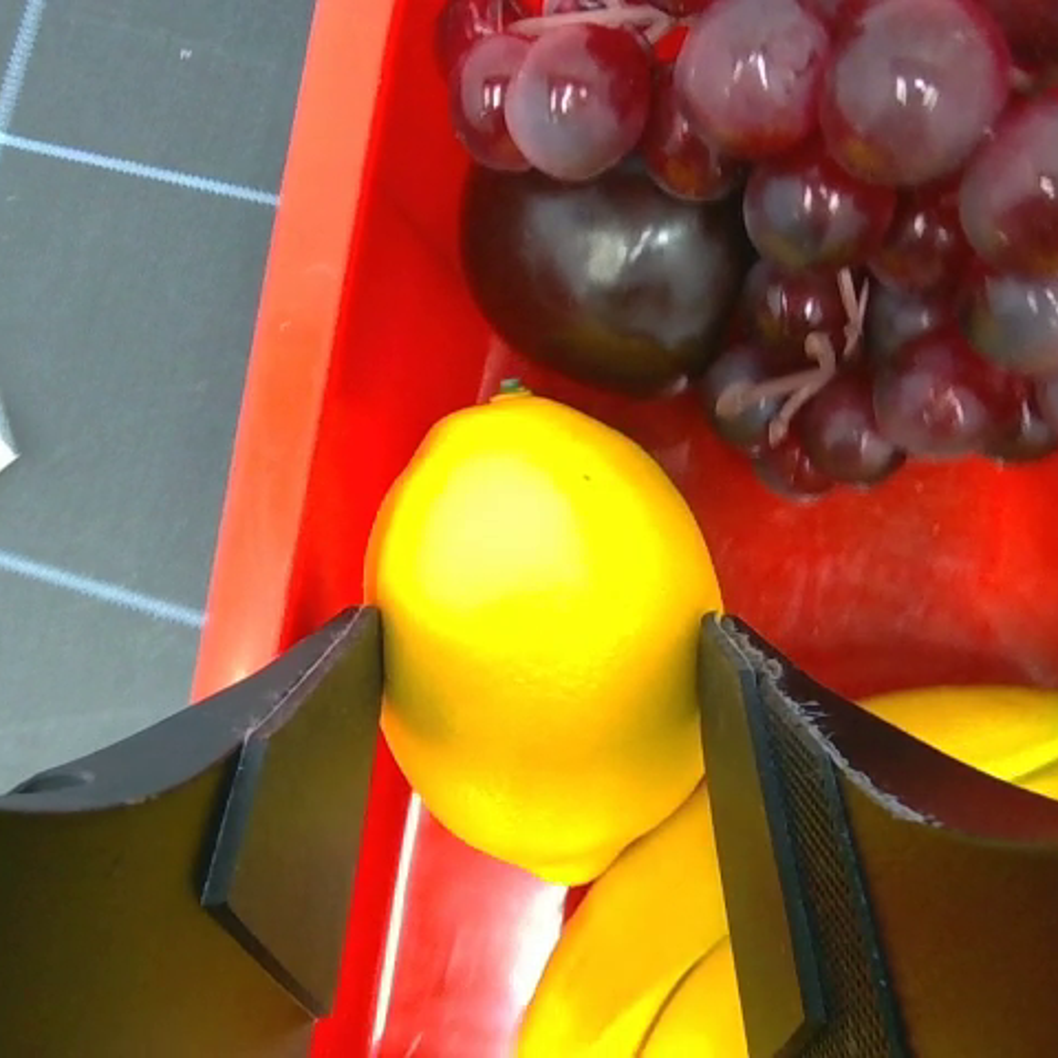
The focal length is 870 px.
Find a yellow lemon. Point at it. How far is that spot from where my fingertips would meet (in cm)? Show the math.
Where the fingertips would meet: pixel (540, 632), depth ≈ 14.9 cm
Yellow lemon: pixel (541, 574), depth ≈ 13.3 cm
Forward = object depth − fingertip depth = 13.3 − 14.9 = -1.6 cm
Right of the fingertips ≈ 0.0 cm
Down from the fingertips ≈ -1.1 cm
Distance = √(forward² + right² + down²) = √((-1.6)² + 0.0² + (-1.1)²) = 1.9 cm
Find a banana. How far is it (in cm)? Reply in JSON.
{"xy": [649, 915], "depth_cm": 14.3}
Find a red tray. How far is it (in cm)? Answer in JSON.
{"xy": [966, 571], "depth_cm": 19.1}
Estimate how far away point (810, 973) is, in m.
0.087
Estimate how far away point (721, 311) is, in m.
0.154
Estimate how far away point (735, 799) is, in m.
0.121
